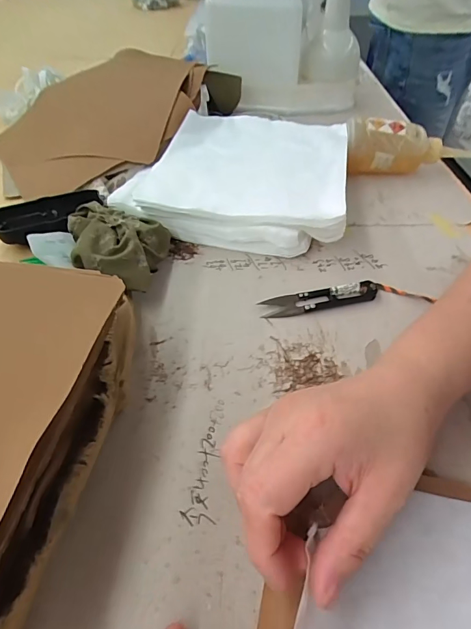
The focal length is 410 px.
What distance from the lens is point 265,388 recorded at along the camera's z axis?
294 millimetres

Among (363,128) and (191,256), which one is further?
(363,128)

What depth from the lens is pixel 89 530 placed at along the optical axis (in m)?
0.222

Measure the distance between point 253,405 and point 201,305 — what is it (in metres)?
0.110

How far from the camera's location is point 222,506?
9.21 inches

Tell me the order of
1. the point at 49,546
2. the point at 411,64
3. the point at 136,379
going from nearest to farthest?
the point at 49,546, the point at 136,379, the point at 411,64

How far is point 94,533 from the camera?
22.2 cm

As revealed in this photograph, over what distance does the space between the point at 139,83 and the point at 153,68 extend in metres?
0.030

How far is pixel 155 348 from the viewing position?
0.321 meters

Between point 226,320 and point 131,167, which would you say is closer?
point 226,320

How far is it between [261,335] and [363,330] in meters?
0.086

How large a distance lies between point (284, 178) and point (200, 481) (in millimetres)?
354

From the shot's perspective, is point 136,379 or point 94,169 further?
point 94,169

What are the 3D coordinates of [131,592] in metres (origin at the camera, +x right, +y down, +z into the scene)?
(-0.052, 0.139, 0.205)

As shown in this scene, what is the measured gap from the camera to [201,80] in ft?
1.854

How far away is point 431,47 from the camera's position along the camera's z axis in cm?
99.9

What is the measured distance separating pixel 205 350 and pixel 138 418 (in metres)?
0.074

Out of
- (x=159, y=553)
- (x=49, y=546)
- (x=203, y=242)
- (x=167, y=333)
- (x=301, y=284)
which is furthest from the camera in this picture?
(x=203, y=242)

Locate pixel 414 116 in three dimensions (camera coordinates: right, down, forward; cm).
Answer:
(47.9, -52.9, 109.0)

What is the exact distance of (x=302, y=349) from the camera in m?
0.320

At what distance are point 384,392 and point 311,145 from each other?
379 millimetres

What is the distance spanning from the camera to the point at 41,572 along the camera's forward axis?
0.597 ft

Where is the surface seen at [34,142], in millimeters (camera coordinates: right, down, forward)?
(-316, -269, 641)
